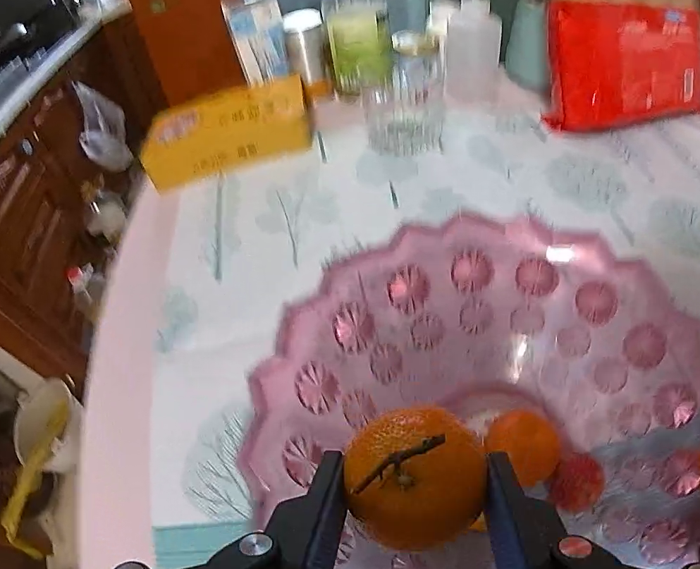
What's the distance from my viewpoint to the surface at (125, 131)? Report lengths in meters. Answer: 1.615m.
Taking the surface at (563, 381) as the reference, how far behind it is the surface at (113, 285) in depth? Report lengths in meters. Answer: 0.131m.
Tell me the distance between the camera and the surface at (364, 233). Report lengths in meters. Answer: 0.366m.
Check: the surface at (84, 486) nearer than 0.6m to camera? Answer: Yes.
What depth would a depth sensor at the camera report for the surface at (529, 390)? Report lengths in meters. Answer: 0.261m.
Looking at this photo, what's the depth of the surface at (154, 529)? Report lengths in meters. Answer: 0.244m.
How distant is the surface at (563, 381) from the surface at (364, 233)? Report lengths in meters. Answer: 0.199m.
